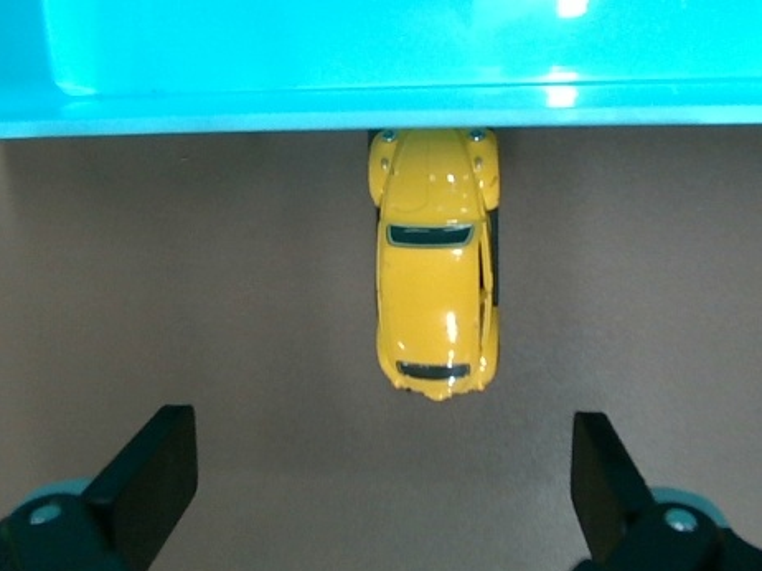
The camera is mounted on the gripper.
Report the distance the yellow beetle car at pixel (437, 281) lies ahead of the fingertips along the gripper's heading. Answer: 2.4 in.
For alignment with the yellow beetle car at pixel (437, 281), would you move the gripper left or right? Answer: Right.
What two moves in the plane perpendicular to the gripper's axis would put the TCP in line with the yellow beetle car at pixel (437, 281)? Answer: Right 0.6 in, up 1.2 in.
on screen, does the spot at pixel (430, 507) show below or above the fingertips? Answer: Below.
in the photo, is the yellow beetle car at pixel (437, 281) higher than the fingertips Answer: Yes.
